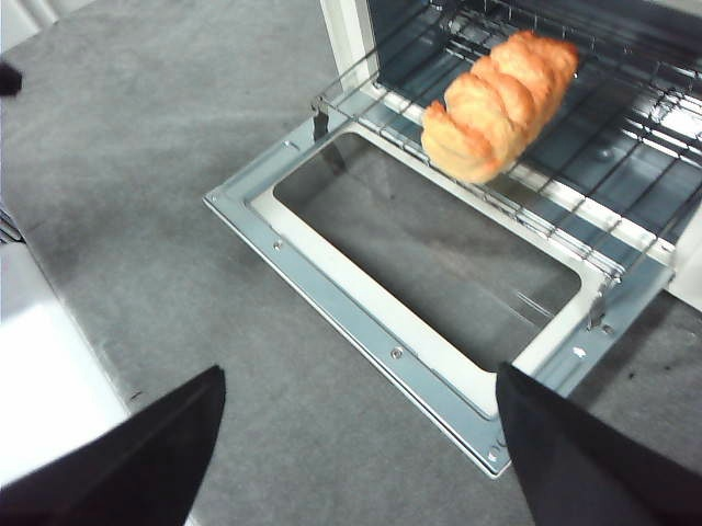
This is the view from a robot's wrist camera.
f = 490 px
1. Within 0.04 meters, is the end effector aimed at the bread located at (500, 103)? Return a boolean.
False
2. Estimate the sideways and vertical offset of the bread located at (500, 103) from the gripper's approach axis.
Right: 0.079 meters, then up: 0.054 meters
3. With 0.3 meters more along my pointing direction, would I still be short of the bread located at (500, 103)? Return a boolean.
False
